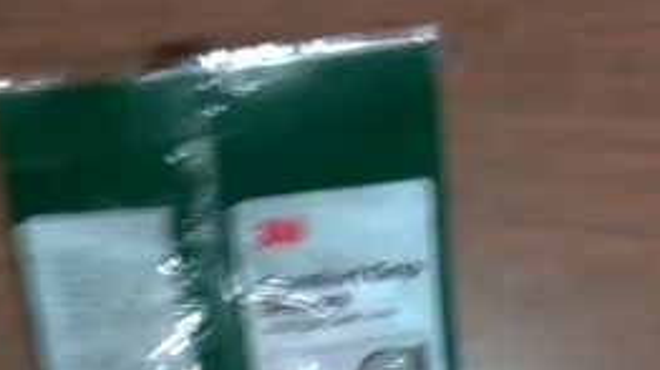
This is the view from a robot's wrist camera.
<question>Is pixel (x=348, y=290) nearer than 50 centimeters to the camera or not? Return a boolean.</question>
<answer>True</answer>
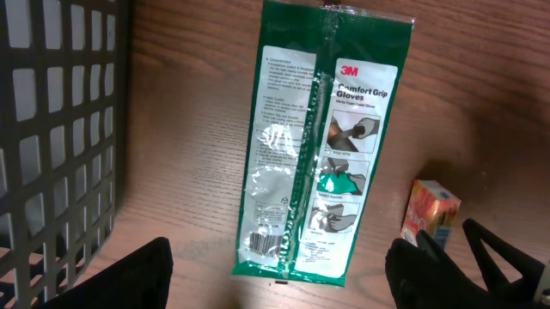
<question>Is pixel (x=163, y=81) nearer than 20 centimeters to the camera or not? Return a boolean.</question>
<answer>False</answer>
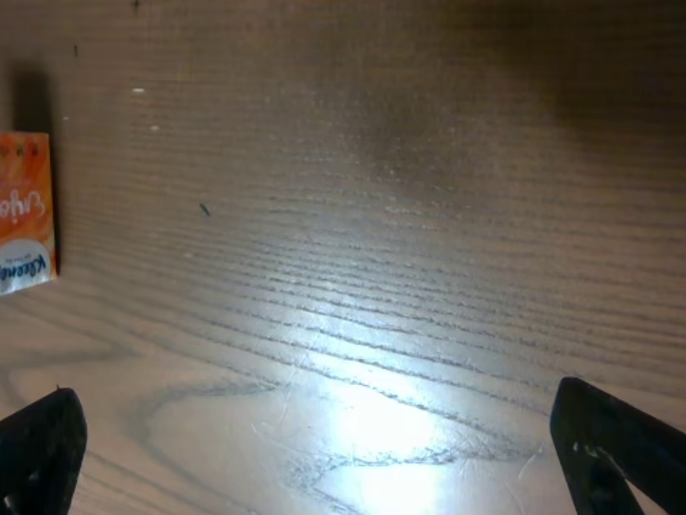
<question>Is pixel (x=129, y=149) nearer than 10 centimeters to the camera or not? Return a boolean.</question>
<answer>False</answer>
